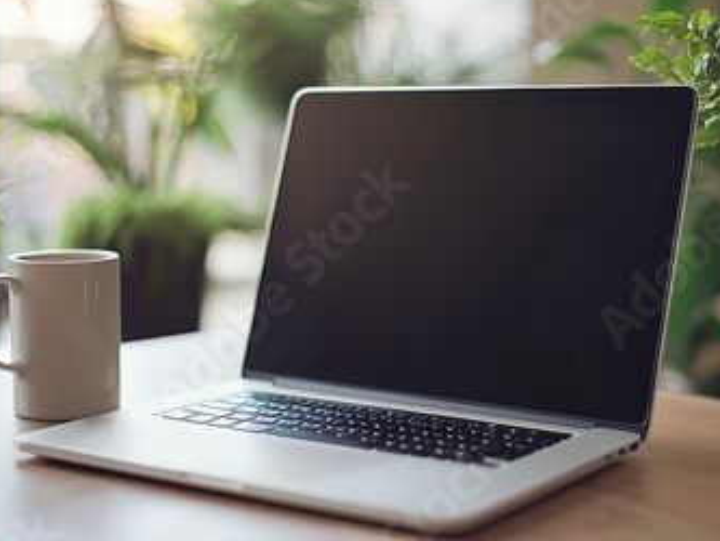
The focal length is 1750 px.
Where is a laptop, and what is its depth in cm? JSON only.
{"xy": [437, 308], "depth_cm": 111.2}
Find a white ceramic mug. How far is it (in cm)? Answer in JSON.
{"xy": [57, 332], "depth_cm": 109.1}
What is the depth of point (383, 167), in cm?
115.7
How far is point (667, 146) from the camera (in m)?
1.05
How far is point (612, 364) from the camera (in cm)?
104.1
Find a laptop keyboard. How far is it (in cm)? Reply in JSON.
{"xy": [368, 427], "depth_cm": 102.8}
